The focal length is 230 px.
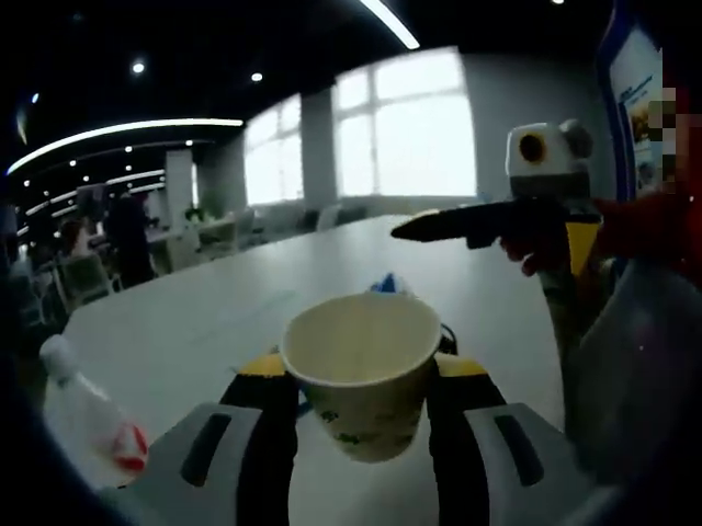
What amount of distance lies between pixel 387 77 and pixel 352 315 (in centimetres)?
300.9

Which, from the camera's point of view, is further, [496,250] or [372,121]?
[372,121]

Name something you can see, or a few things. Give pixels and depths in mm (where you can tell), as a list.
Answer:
- cream paper cup [362,379]
- white table [197,318]: 413 mm
- red label [131,448]

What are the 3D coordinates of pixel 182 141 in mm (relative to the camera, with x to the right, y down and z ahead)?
(-3845, -2498, 3462)

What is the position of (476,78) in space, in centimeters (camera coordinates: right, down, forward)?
(118.6, -183.0, 162.5)

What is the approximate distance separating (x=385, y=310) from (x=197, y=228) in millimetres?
3272

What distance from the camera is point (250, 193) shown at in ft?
13.369

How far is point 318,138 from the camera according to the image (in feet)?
9.532

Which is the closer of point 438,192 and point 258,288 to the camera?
point 258,288

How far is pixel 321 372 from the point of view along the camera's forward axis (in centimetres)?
10.2

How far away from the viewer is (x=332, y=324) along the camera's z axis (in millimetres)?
116

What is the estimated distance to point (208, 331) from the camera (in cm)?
37.0

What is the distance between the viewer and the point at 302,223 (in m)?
2.640

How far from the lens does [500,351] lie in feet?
0.940

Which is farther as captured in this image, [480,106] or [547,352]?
[480,106]

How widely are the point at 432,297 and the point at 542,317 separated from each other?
0.818ft

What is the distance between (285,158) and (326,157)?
0.881 metres

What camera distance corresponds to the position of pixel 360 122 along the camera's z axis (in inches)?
99.98
